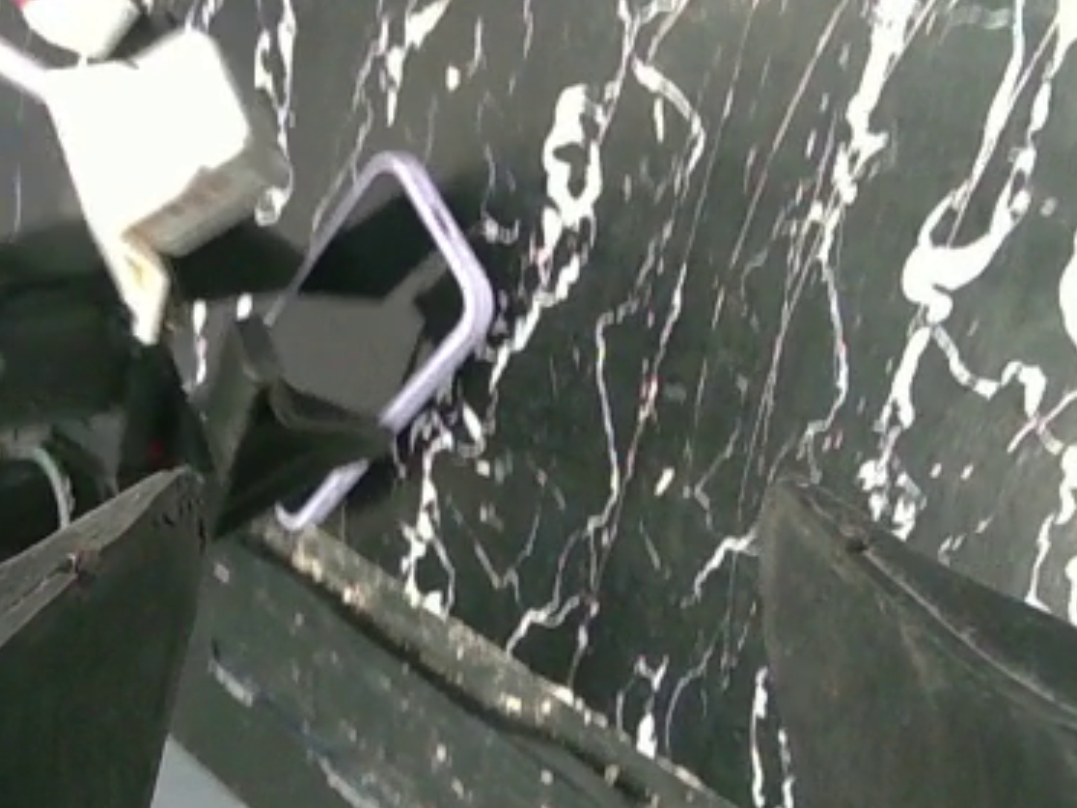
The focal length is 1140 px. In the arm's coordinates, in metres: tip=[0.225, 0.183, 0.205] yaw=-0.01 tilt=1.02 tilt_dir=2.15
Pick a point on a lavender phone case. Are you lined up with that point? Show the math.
Lavender phone case: pixel (432, 377)
Where the gripper would land if lowered straight down: (993, 383)
Offset right in the picture ≈ -0.193 m
Offset up in the picture ≈ -0.011 m
Picture right, in the arm's axes = (cos(yaw), sin(yaw)) = (cos(-0.01), sin(-0.01)) = (1.000, -0.010)
Picture up, in the arm's axes = (-sin(yaw), cos(yaw)) = (0.010, 1.000)
Move = offset right × picture right + offset up × picture up = -0.193 × (1.000, -0.010) + (-0.011) × (0.010, 1.000) = (-0.193, -0.009) m
New position = tip + move = (0.225, 0.183) + (-0.193, -0.009) = (0.032, 0.174) m
Distance to move = √((-0.193)² + (-0.009)²) = 0.193 m
Lined up (within 0.02 m)? 0.193 ≥ 0.02, so no
